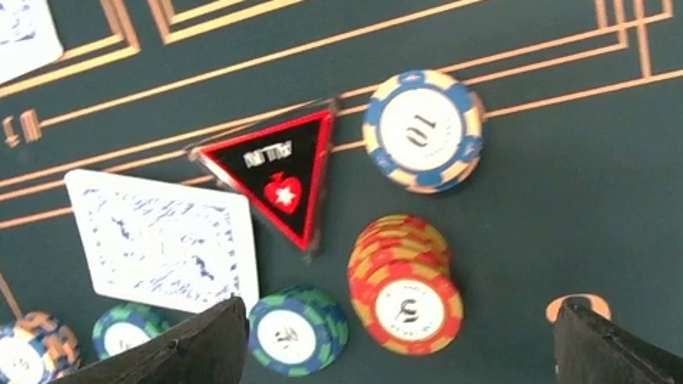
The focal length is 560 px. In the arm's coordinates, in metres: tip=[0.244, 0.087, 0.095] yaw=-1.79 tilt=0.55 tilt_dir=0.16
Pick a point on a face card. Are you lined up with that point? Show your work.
Face card: pixel (168, 245)
Spot straight below the gripper: (444, 219)
Error right in the image ~ -0.125 m
Error up in the image ~ -0.022 m
Image right, in the arm's axes = (cos(yaw), sin(yaw)) = (cos(-1.79), sin(-1.79)) = (-0.217, -0.976)
Image up, in the arm's axes = (-sin(yaw), cos(yaw)) = (0.976, -0.217)
Move = error right * image right + error up * image up = -0.125 * (-0.217, -0.976) + (-0.022) * (0.976, -0.217) = (0.006, 0.127) m
Target = tip + move = (0.244, 0.087) + (0.006, 0.127) = (0.250, 0.214) m
Length of the move = sqrt(0.006**2 + 0.127**2) = 0.127 m
Lined up (within 0.02 m)? 0.127 >= 0.02, so no
